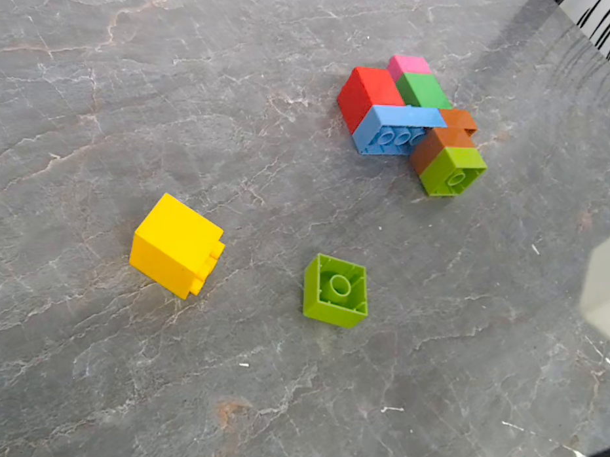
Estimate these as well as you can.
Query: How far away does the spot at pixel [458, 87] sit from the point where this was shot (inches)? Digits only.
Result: 19.4
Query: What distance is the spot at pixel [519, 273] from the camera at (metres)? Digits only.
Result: 0.380
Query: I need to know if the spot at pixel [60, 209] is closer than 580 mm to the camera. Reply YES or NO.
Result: YES
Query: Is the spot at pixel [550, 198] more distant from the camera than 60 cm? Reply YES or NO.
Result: NO
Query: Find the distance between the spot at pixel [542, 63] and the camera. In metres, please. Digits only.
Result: 0.597
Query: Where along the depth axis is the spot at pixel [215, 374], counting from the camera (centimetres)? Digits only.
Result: 22.8
